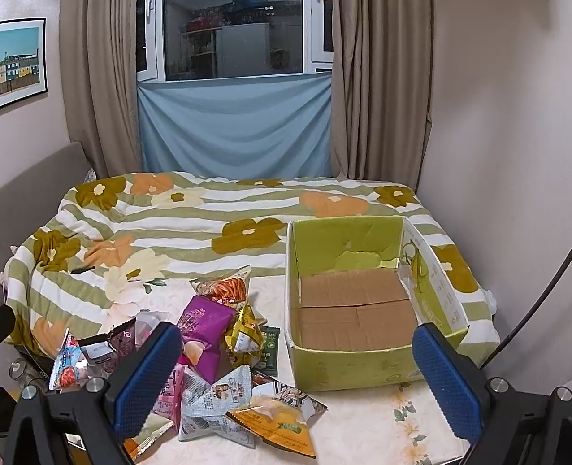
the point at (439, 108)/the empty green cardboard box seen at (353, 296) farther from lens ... point at (439, 108)
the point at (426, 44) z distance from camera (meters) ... 1.12
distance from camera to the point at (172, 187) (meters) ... 1.39
